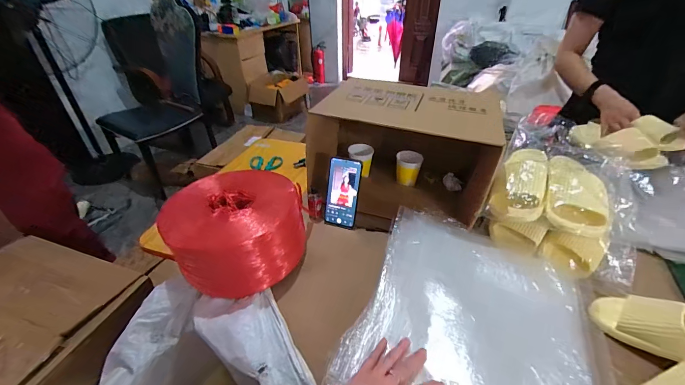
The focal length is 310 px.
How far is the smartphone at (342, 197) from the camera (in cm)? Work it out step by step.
Edges: (347, 158), (338, 227)
Actual size across the view ≈ 15.6 cm
Size in the image = √((347 - 338)² + (227 - 158)²) = 70 px
Depth = focal length · actual size / size in the image = 310 · 15.6 / 70 = 69.1 cm
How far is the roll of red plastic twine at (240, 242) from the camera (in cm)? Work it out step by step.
Edges: (159, 234), (306, 235)
Actual size across the view ≈ 29.9 cm
Size in the image = √((306 - 159)² + (235 - 234)²) = 147 px
Depth = focal length · actual size / size in the image = 310 · 29.9 / 147 = 63.1 cm
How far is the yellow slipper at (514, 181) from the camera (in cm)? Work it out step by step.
Edges: (520, 149), (521, 222)
Actual size across the view ≈ 15.8 cm
Size in the image = √((521 - 520)² + (222 - 149)²) = 73 px
Depth = focal length · actual size / size in the image = 310 · 15.8 / 73 = 67.1 cm
